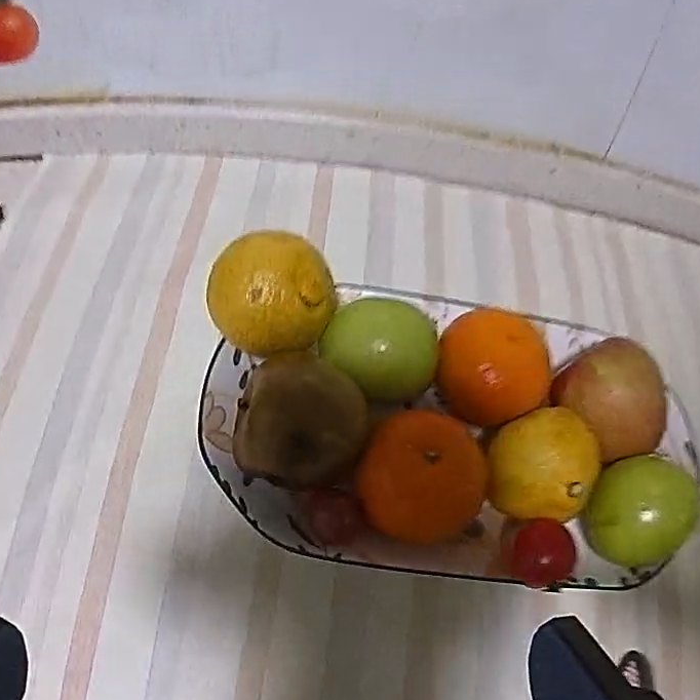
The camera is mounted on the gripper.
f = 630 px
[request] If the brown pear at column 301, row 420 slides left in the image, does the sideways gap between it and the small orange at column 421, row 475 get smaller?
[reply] No
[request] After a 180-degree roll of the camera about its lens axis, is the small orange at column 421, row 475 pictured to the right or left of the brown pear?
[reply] Left
